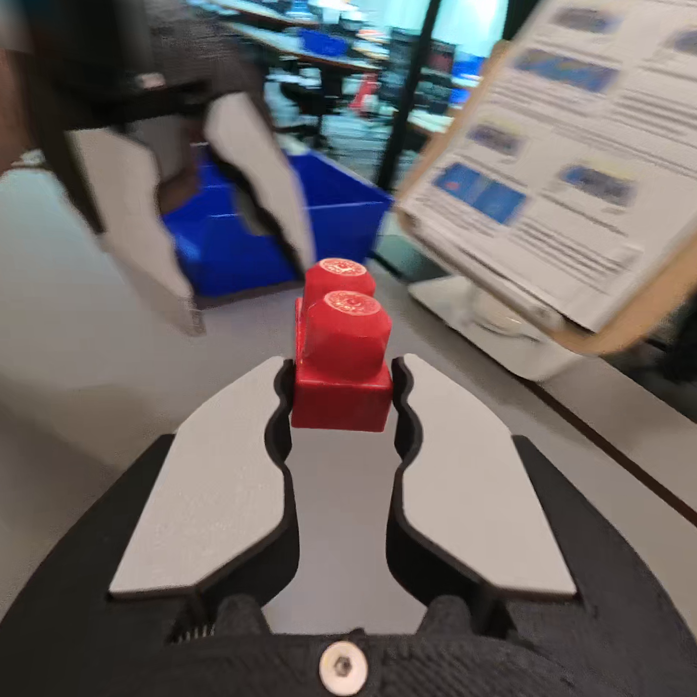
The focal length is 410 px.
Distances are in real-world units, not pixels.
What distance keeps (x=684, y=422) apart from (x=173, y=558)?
622mm

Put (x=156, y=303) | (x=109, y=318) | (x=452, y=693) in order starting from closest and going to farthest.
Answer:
(x=452, y=693), (x=156, y=303), (x=109, y=318)

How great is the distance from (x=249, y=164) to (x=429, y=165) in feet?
1.29

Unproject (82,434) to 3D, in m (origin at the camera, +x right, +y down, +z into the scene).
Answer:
(-0.203, 0.066, 0.302)

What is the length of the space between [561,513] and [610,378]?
1.852 ft

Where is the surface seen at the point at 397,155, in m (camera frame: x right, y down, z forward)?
(0.109, -0.431, 0.967)

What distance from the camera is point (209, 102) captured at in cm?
20.0

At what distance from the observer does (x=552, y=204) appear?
43.7 centimetres

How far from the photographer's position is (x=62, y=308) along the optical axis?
40.9 cm

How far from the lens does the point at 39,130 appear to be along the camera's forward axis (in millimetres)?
165

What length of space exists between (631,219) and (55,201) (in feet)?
2.30

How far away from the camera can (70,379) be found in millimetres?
341

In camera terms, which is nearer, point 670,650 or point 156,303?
point 670,650

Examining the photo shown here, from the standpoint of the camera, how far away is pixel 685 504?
38.7 cm

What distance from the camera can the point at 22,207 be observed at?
0.55 meters

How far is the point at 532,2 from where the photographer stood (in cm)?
159.8

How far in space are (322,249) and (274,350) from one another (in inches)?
7.17

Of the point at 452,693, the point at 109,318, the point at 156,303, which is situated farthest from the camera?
the point at 109,318

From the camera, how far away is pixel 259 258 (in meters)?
0.49

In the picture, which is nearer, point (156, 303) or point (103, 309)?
point (156, 303)

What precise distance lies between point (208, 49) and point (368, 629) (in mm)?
322

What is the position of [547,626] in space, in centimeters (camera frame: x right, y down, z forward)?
(2.8, 4.0, 5.5)
